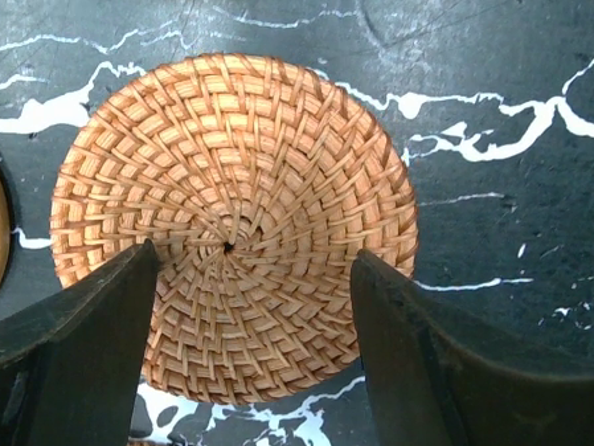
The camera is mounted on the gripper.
Which is at a greater distance from the camera, the spot at column 238, row 384 or the spot at column 42, row 21? Answer in a sentence.
=> It would be the spot at column 238, row 384.
Need depth of the spot at column 65, row 118 from the camera. Answer in a sentence.
=> It's roughly 5.6 inches from the lens.
Estimate the camera's range to the spot at column 29, row 121. Tell me briefly.
=> Approximately 5.6 inches.
From the camera, how far is the spot at column 12, row 188? Answer in a sentence.
=> That's 5.8 inches.
What is the depth value of the spot at column 382, row 229? Answer in a sentence.
=> It's 6.0 inches away.
Estimate, in the real 3D scene, the distance from the spot at column 29, row 121 to the spot at column 382, row 229. Tell me briefly.
=> About 4.2 inches apart.
Any idea how far the spot at column 65, row 118 is from the spot at column 568, row 115? Tell me briefly.
=> Estimated: 5.7 inches.
